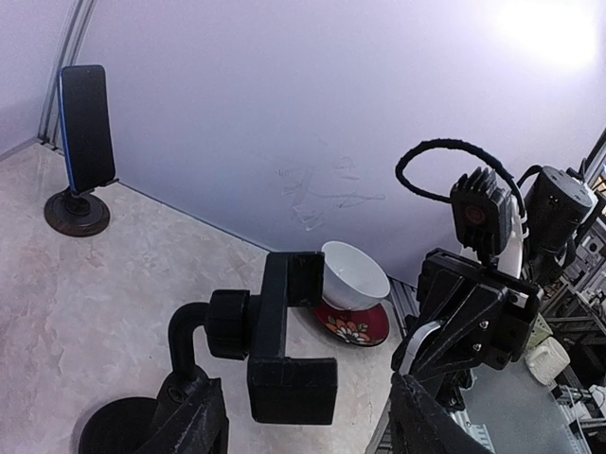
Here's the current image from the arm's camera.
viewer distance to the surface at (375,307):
20.7 in
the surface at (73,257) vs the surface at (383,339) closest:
the surface at (73,257)
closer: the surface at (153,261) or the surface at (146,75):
the surface at (153,261)
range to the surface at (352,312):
19.6 in
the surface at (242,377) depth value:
12.7 in
